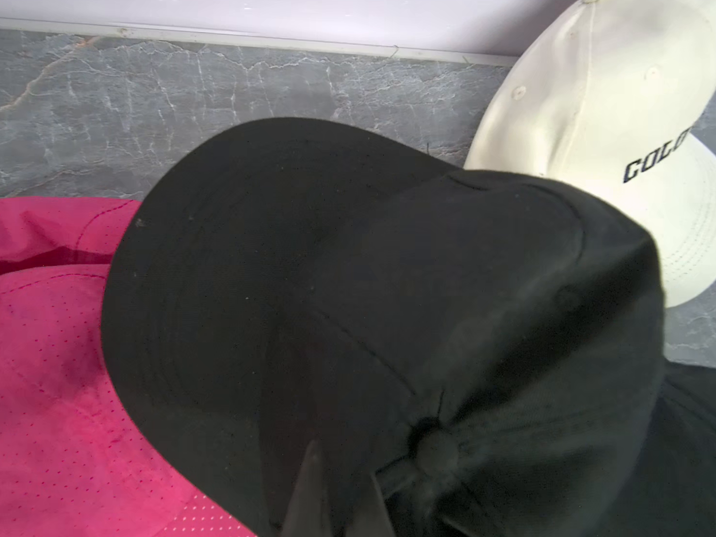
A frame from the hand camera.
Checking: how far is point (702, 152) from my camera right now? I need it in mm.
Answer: 299 mm.
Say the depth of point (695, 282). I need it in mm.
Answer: 265 mm.
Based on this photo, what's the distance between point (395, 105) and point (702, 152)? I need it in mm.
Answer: 256 mm.
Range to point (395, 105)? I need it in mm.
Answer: 265 mm.
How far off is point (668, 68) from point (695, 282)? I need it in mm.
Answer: 149 mm.
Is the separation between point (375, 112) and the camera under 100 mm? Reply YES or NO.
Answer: NO.
